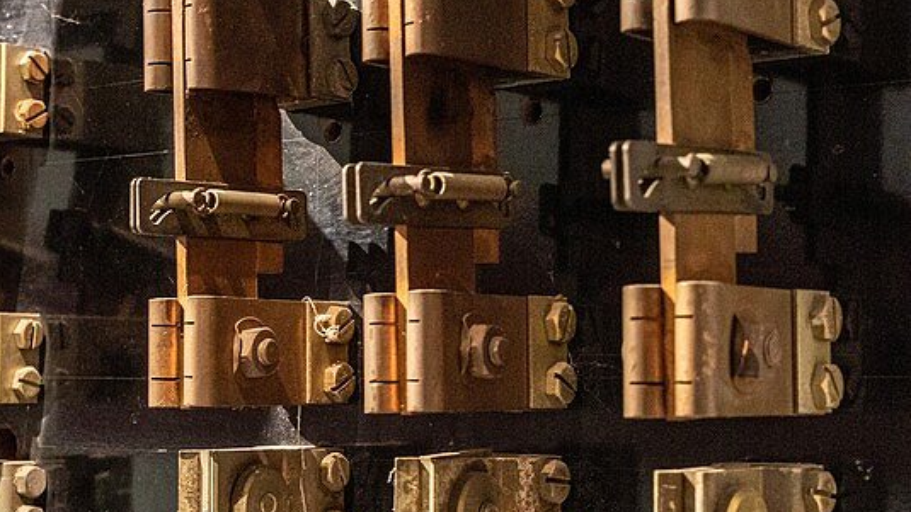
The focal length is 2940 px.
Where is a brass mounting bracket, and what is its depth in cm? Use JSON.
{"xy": [729, 351], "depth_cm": 97.3}
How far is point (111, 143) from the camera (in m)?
1.234
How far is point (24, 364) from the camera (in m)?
1.236
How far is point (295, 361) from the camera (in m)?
1.116
